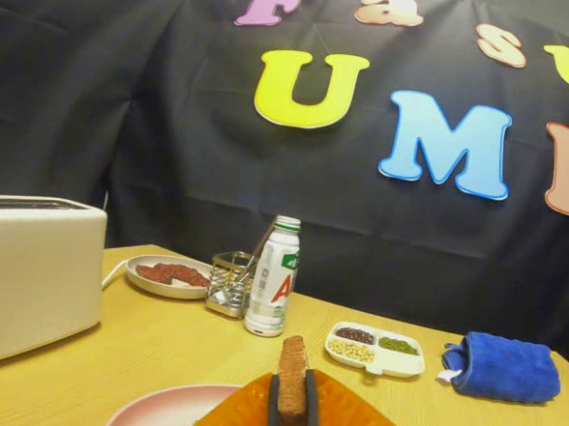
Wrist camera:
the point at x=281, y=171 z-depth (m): 0.784
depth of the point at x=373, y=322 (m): 0.570
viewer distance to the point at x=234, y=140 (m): 0.825
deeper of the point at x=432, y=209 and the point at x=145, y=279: point at x=432, y=209
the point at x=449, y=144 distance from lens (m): 0.679
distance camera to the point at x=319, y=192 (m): 0.754
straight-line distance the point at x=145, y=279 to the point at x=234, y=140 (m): 0.503
